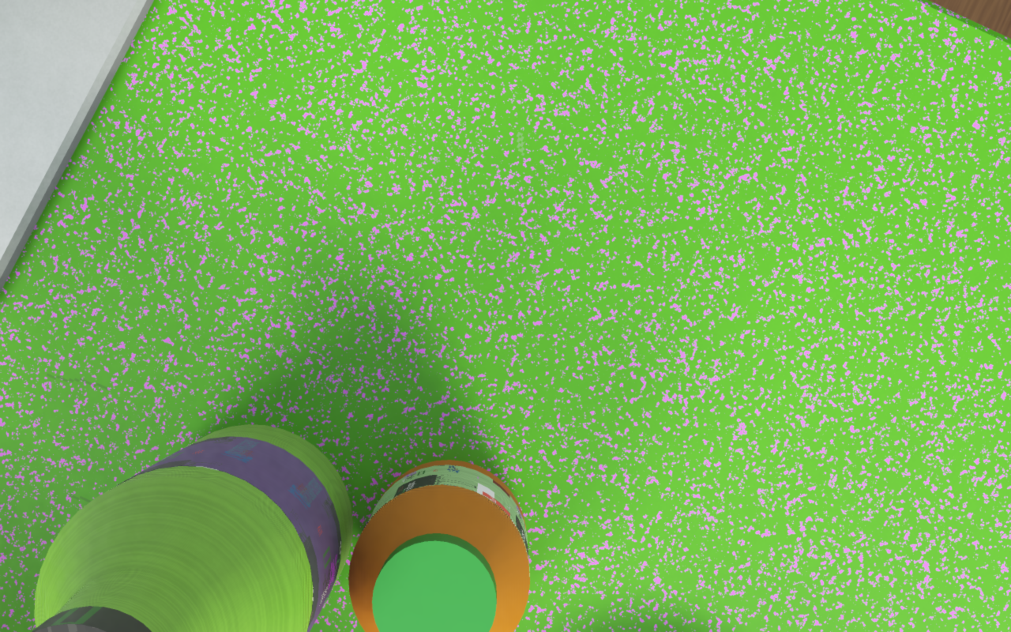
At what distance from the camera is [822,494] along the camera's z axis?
554mm

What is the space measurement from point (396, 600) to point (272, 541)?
4.8 centimetres

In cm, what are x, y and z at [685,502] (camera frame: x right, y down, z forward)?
(5.3, 5.5, 55.4)

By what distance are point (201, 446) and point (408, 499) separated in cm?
5.7

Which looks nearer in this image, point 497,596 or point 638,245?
point 497,596

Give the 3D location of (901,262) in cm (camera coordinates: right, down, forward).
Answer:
(11.7, -1.6, 55.2)

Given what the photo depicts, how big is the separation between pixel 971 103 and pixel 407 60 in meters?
0.167

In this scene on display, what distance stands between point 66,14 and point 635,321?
0.188 m

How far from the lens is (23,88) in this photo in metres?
0.539

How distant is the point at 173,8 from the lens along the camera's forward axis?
1.806 ft

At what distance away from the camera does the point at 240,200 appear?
552 mm

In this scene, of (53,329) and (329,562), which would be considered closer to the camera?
(329,562)

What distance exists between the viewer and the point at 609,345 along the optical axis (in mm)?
553

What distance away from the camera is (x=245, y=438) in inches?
20.05

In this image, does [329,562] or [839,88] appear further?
[839,88]

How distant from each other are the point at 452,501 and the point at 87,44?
0.177 m

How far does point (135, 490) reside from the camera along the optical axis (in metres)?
0.411

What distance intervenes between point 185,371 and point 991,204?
24.4 cm

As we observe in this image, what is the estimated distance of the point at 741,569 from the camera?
555 millimetres

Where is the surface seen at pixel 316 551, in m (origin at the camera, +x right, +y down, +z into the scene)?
(-0.046, 0.058, 0.456)

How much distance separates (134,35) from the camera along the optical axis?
548 mm
